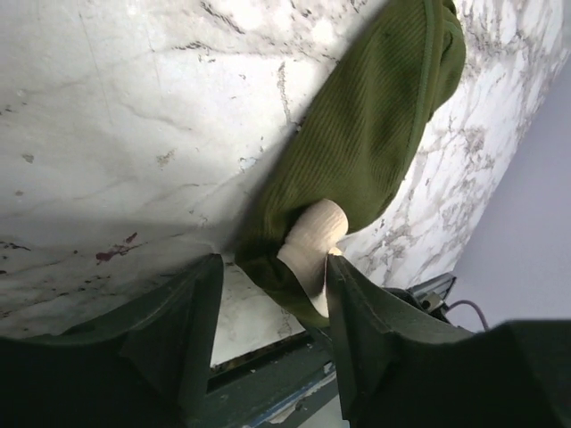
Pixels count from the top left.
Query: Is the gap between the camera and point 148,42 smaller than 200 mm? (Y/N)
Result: Y
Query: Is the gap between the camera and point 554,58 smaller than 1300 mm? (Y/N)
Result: Y
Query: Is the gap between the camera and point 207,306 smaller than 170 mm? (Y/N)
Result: Y
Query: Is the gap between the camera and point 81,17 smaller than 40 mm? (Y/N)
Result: N
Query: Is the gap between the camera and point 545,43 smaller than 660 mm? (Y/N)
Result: Y
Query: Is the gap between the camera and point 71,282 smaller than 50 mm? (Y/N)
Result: N
